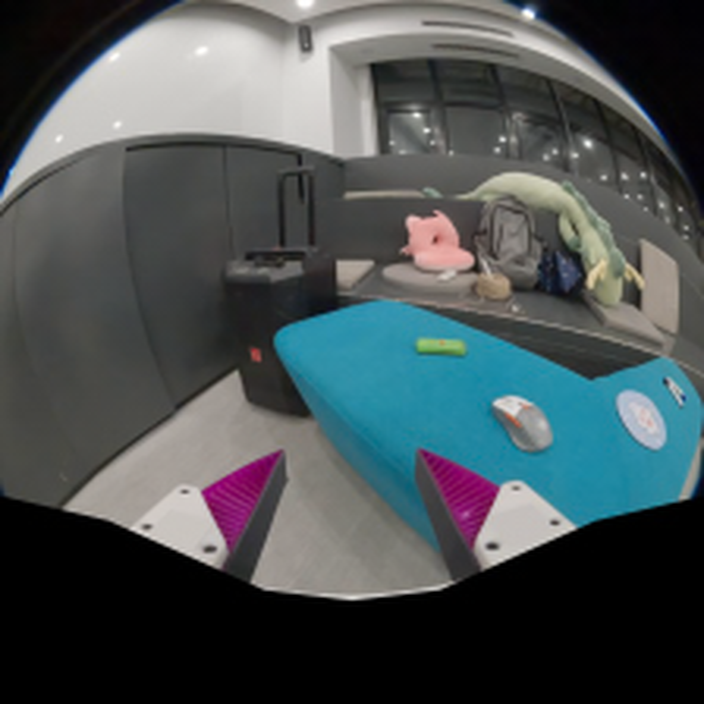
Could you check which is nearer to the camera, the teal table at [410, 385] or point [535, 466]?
point [535, 466]
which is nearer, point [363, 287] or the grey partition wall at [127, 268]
the grey partition wall at [127, 268]
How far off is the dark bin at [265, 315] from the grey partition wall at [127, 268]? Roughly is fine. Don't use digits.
fifty-five centimetres
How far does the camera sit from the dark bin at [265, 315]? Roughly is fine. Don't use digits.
eighty-one centimetres
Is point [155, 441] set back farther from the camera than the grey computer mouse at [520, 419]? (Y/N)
Y
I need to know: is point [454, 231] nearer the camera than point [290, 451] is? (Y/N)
N
